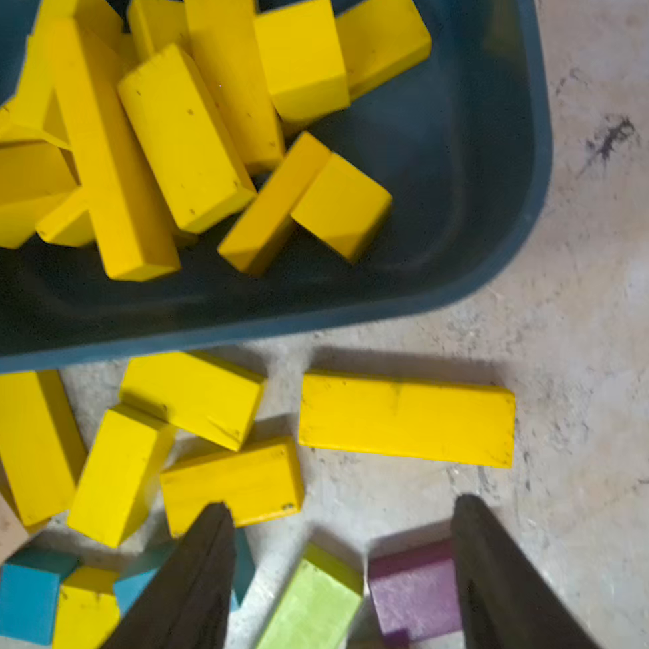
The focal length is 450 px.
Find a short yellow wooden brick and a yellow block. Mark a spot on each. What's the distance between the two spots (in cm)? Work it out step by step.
Short yellow wooden brick: pixel (117, 487), depth ≈ 19.0 cm
Yellow block: pixel (362, 412), depth ≈ 19.3 cm
Difference in the image plane ≈ 10.8 cm
Depth difference = 19.3 − 19.0 = 0.3 cm
Distance = √(difference in the image plane² + depth difference²) = √(10.8² + 0.3²) = 10.8 cm
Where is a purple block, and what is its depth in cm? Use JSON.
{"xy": [411, 579], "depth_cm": 18.8}
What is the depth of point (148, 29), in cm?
19.1
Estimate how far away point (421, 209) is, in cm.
20.6
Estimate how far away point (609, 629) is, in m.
0.20
